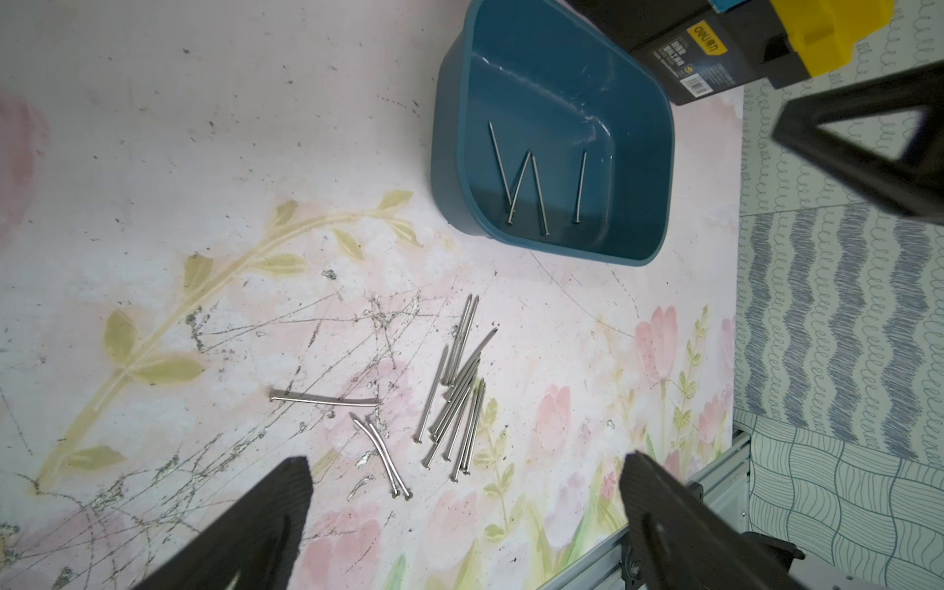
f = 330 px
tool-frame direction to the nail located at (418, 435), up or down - down
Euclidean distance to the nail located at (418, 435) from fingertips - 7in
